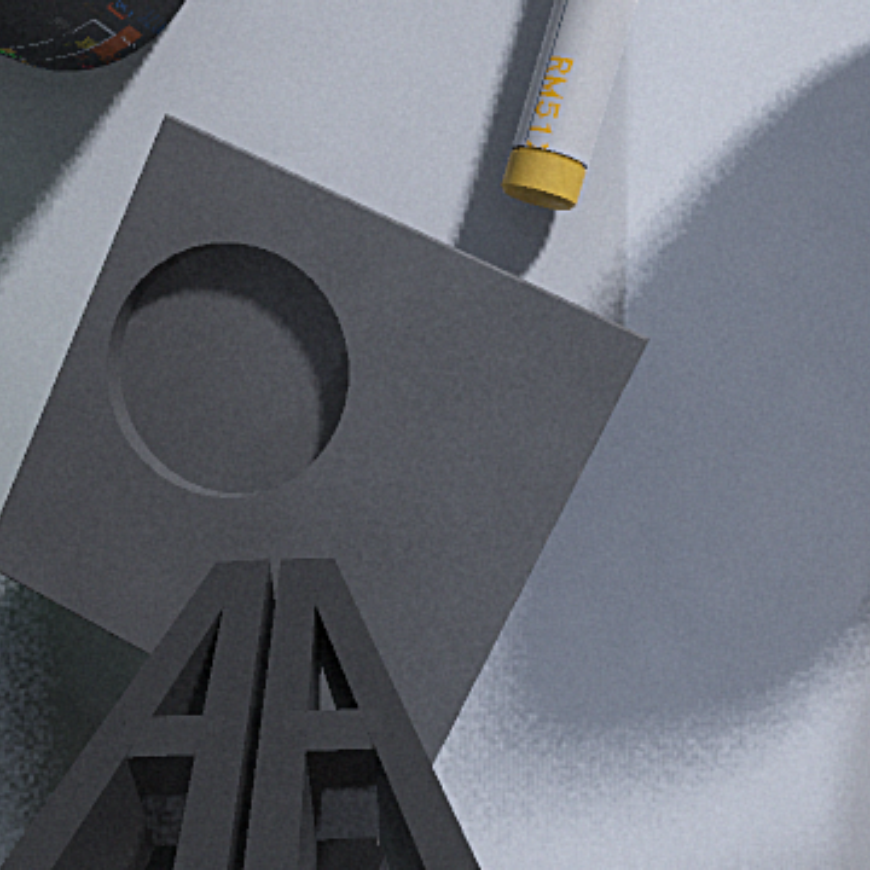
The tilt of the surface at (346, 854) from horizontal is 90°.
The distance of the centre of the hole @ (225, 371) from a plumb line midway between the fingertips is 3.2 centimetres.
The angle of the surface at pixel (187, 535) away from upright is 90°.
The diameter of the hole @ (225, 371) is 3.9 centimetres.
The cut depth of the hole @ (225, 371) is 0.5 centimetres.
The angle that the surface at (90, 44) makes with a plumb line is 5°.
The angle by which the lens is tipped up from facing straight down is 9°.
